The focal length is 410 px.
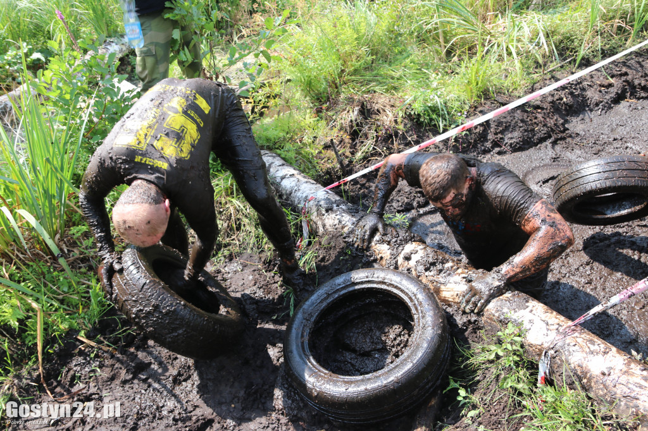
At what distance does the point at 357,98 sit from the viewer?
500 centimetres

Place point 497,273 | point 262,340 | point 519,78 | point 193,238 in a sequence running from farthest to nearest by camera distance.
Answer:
point 519,78 > point 193,238 > point 262,340 > point 497,273

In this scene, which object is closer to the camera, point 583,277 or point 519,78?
point 583,277

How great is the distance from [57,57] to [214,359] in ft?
10.4

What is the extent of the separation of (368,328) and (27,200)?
9.50ft

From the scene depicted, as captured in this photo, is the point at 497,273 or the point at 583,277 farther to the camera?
the point at 583,277

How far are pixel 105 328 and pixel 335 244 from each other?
6.54 feet

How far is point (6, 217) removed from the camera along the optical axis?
11.2ft

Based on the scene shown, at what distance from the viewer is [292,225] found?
4066mm

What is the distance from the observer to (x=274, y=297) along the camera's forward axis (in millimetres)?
3596

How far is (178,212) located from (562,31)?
532 centimetres

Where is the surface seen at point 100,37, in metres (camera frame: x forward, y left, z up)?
(3.96, 2.14, 1.71)

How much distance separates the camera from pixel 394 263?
127 inches

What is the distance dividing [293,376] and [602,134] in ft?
14.4

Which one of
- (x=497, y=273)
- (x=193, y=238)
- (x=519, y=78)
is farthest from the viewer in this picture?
(x=519, y=78)

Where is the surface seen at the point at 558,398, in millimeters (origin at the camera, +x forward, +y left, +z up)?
(2193, -1247, -974)

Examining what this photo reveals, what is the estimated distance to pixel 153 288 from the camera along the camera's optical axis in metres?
2.65

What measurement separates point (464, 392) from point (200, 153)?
2.20m

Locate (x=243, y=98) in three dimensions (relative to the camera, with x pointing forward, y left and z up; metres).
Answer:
(5.35, 1.04, 1.51)

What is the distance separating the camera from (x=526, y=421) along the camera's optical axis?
225 cm

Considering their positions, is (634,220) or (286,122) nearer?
(634,220)

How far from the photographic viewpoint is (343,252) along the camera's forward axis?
137 inches

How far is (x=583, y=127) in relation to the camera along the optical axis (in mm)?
4875
